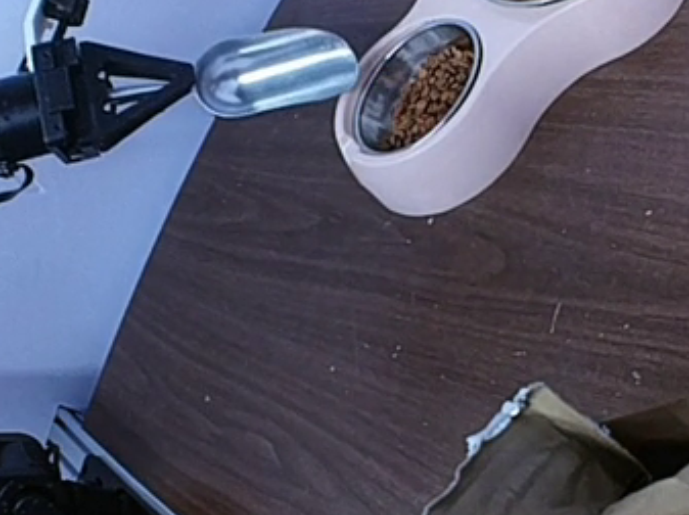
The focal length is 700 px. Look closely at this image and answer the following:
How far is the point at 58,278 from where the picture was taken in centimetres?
73.0

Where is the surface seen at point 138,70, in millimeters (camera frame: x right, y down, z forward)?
(-138, -122, 435)

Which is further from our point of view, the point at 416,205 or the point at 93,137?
the point at 416,205

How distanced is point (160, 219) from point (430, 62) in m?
0.421

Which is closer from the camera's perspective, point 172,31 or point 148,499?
point 148,499

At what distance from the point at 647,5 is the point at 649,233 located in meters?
0.165

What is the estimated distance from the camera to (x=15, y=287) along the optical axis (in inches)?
27.51

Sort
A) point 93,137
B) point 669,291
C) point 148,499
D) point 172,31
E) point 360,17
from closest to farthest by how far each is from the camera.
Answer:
point 669,291, point 93,137, point 148,499, point 360,17, point 172,31

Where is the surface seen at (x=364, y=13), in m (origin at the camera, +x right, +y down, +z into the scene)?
(0.015, -0.244, 0.668)

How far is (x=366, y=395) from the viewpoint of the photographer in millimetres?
465

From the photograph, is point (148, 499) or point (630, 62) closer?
point (630, 62)

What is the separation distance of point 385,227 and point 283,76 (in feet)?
0.447

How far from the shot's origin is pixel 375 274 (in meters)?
0.507

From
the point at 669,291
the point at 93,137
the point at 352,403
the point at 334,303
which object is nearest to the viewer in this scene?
the point at 669,291

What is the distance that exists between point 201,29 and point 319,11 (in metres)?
0.164

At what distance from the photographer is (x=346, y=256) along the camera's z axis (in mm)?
535

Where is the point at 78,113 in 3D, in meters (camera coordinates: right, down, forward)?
(-0.170, -0.091, 0.415)

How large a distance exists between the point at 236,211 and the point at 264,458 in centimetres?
25.3

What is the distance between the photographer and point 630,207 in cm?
38.8

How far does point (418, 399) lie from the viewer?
435mm

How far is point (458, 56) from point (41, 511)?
473 mm

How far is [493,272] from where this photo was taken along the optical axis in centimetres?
43.5

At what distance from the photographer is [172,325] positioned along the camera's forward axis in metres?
0.664
